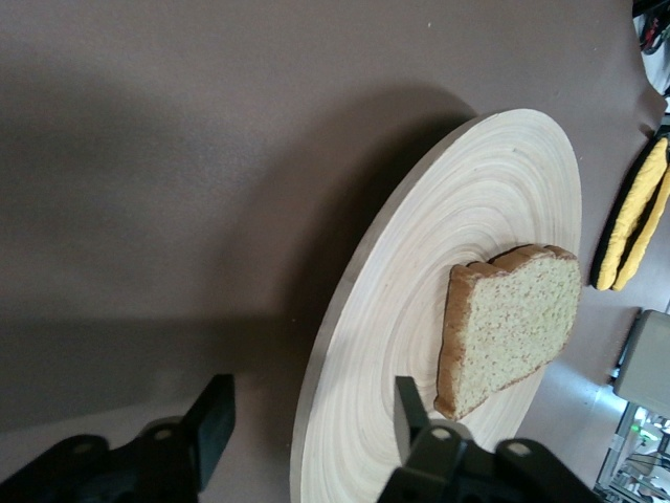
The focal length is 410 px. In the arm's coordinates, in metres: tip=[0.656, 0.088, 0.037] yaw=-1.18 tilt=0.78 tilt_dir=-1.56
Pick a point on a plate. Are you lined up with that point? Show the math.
Plate: pixel (461, 241)
Going straight down, the gripper lands at: (312, 409)
Error right in the image ≈ 0.150 m
Error up in the image ≈ 0.031 m
Image right, in the arm's axes = (cos(yaw), sin(yaw)) = (cos(-1.18), sin(-1.18)) = (0.381, -0.925)
Image up, in the arm's axes = (-sin(yaw), cos(yaw)) = (0.925, 0.381)
Move = error right × image right + error up × image up = 0.150 × (0.381, -0.925) + 0.031 × (0.925, 0.381) = (0.086, -0.127) m
Target = tip + move = (0.656, 0.088) + (0.086, -0.127) = (0.742, -0.039) m
Distance to move = √(0.086² + (-0.127)²) = 0.153 m
Lined up (within 0.02 m)? 0.153 ≥ 0.02, so no
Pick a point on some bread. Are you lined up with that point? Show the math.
Bread: pixel (514, 324)
Going straight down, the gripper lands at: (312, 409)
Error right in the image ≈ 0.203 m
Error up in the image ≈ -0.043 m (measured in the arm's xy plane; from this camera angle, the point appears above the landing spot)
Image right, in the arm's axes = (cos(yaw), sin(yaw)) = (cos(-1.18), sin(-1.18)) = (0.381, -0.925)
Image up, in the arm's axes = (-sin(yaw), cos(yaw)) = (0.925, 0.381)
Move = error right × image right + error up × image up = 0.203 × (0.381, -0.925) + (-0.043) × (0.925, 0.381) = (0.038, -0.204) m
Target = tip + move = (0.656, 0.088) + (0.038, -0.204) = (0.694, -0.116) m
Distance to move = √(0.038² + (-0.204)²) = 0.208 m
Lined up (within 0.02 m)? 0.208 ≥ 0.02, so no
